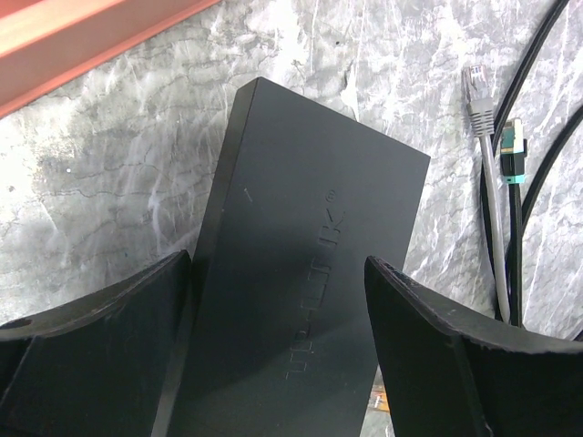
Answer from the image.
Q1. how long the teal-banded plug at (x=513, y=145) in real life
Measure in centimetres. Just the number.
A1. 4.2

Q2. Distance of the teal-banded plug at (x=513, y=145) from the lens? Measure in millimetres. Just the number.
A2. 236

